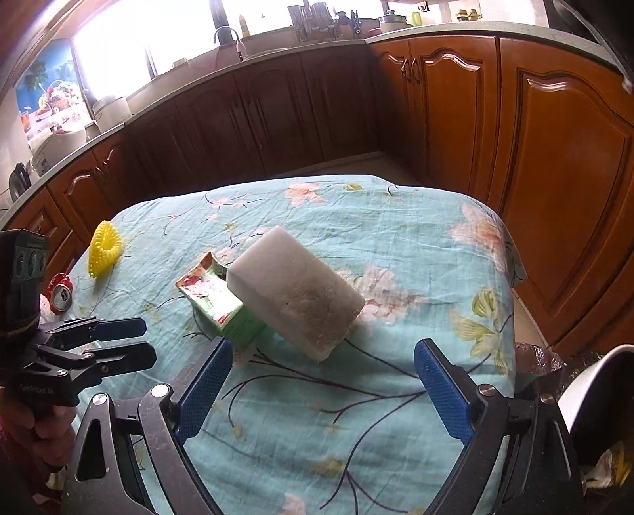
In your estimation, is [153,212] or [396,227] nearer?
[396,227]

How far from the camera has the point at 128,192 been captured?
2.992 ft

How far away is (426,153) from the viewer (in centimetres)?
81.5

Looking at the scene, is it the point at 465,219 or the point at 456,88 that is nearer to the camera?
the point at 465,219

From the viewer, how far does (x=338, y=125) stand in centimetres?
112.0

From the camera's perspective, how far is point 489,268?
0.16 metres

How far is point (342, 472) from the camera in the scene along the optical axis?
0.318 ft

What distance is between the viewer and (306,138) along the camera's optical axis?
1158mm

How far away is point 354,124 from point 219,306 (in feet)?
4.24

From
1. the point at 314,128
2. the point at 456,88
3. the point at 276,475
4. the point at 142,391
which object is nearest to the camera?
the point at 276,475

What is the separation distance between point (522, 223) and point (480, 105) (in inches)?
12.96

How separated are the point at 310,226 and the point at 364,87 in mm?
1173

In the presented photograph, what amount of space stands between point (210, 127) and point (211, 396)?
52.10 inches

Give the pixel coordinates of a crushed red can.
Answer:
[62,293]

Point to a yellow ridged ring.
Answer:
(105, 248)

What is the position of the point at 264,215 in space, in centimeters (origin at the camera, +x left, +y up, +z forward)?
(6.5, 6.5, 27.1)

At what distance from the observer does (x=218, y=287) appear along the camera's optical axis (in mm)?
161

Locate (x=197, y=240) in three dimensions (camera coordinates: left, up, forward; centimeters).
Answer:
(15.1, 3.9, 27.0)

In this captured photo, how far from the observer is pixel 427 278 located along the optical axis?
16.9 centimetres
